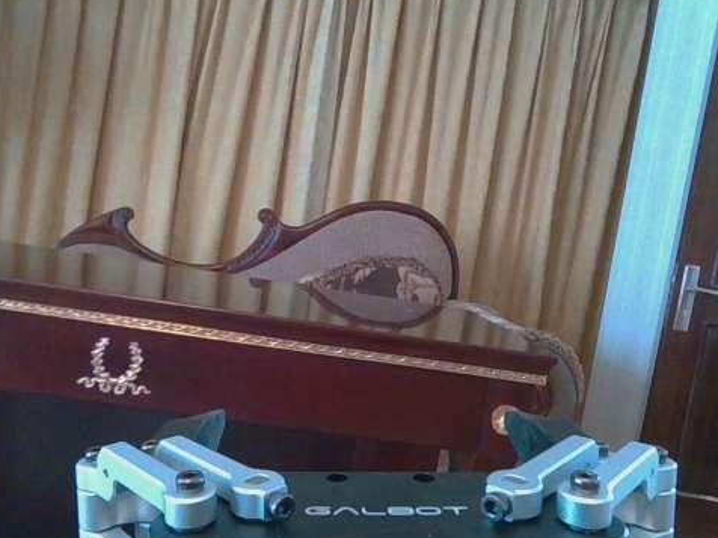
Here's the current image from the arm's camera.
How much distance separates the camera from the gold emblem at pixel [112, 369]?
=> 77.4 centimeters.
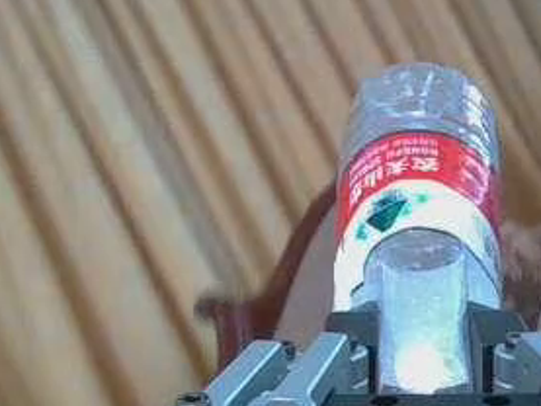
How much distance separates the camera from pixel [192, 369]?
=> 223.5 centimeters.
